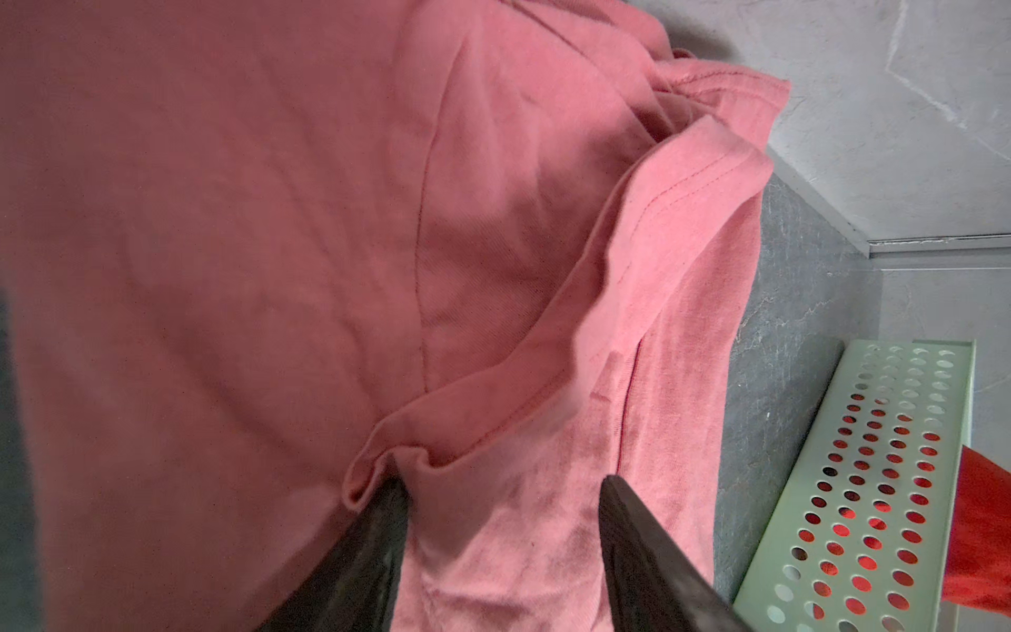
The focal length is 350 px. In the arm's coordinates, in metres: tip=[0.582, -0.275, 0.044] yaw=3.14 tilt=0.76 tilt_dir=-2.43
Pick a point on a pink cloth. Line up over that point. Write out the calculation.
Pink cloth: pixel (377, 238)
Where the gripper would land: (461, 472)
Gap right in the image ≈ -0.027 m
Gap up in the image ≈ 0.067 m
Image right, in the arm's axes = (cos(yaw), sin(yaw)) = (cos(3.14), sin(3.14)) = (-1.000, 0.002)
Image up, in the arm's axes = (-sin(yaw), cos(yaw)) = (-0.002, -1.000)
Move = gap right × image right + gap up × image up = -0.027 × (-1.000, 0.002) + 0.067 × (-0.002, -1.000) = (0.027, -0.067) m
Target = tip + move = (0.582, -0.275) + (0.027, -0.067) = (0.609, -0.342) m
Distance to move = √(0.027² + (-0.067)²) = 0.072 m
Already lined up (within 0.02 m)? 0.072 ≥ 0.02, so no
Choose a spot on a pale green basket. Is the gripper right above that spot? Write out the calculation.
Pale green basket: pixel (848, 564)
Where the gripper would land: (461, 472)
Gap right in the image ≈ 0.254 m
Gap up in the image ≈ -0.107 m
Image right, in the arm's axes = (cos(yaw), sin(yaw)) = (cos(3.14), sin(3.14)) = (-1.000, 0.002)
Image up, in the arm's axes = (-sin(yaw), cos(yaw)) = (-0.002, -1.000)
Move = gap right × image right + gap up × image up = 0.254 × (-1.000, 0.002) + (-0.107) × (-0.002, -1.000) = (-0.254, 0.108) m
Target = tip + move = (0.582, -0.275) + (-0.254, 0.108) = (0.328, -0.167) m
Distance to move = √((-0.254)² + 0.108²) = 0.276 m
Lined up (within 0.02 m)? 0.276 ≥ 0.02, so no
